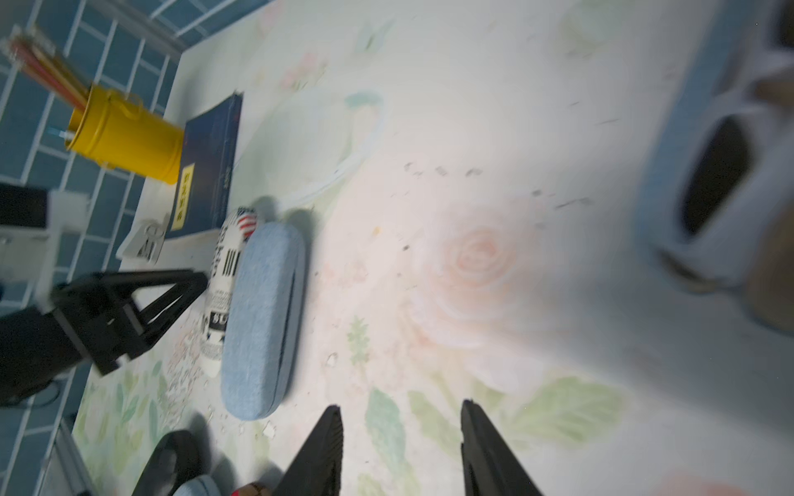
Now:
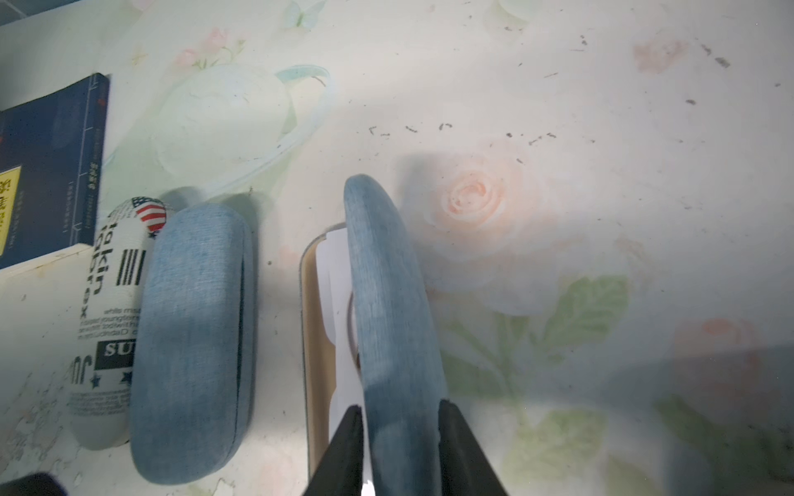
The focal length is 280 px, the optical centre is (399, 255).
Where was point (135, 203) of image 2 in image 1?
[239, 213]
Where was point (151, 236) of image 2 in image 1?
[245, 240]
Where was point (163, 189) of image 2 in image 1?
[262, 194]
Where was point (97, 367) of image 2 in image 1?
[209, 327]
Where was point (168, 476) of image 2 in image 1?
[235, 412]
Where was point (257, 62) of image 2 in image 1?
[332, 87]
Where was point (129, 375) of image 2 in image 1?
[223, 338]
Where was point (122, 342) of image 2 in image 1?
[222, 315]
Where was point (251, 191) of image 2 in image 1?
[312, 209]
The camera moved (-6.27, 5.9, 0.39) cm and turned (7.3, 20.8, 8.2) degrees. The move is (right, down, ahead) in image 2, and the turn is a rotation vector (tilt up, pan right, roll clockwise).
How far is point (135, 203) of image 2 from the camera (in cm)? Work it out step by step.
In image 1: (239, 213)
Lens distortion: small
Corrected for the turn = (239, 213) rotated by (-7.3, -20.8, -8.2) degrees = (57, 281)
Parallax in x = 57 − 135 = -78 px
Pixels from centre = 57 − 399 = -342 px
Depth = (focal length × move right − pixels from centre × move ahead) / parallax = (280 × (-6.27) − (-342) × 0.39) / (-78) = (-1755.6 − (-133.38)) / (-78) = -1622.22 / (-78) = 20.8 cm
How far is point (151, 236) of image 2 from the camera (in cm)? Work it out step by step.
In image 1: (245, 240)
Lens distortion: small
Corrected for the turn = (245, 240) rotated by (-7.3, -20.8, -8.2) degrees = (70, 316)
Parallax in x = 70 − 151 = -81 px
Pixels from centre = 70 − 399 = -329 px
Depth = (focal length × move right − pixels from centre × move ahead) / parallax = (280 × (-6.27) − (-329) × 0.39) / (-81) = (-1755.6 − (-128.31)) / (-81) = -1627.29 / (-81) = 20.1 cm
